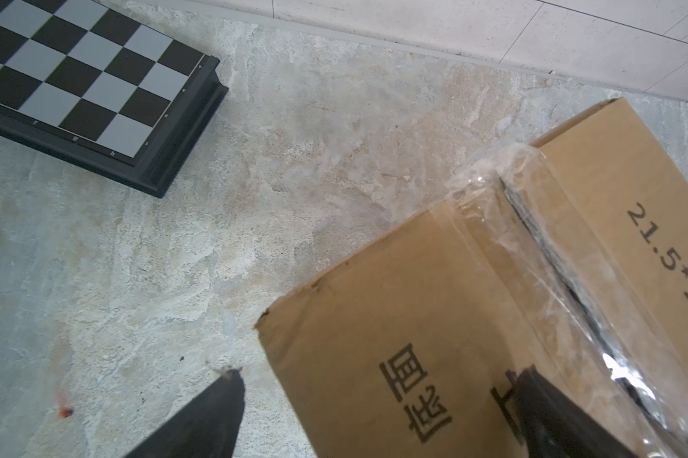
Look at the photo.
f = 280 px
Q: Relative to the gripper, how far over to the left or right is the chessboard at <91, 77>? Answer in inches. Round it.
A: My estimate is 9 inches left.
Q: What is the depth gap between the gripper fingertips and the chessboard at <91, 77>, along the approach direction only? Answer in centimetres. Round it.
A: Something like 19 centimetres.
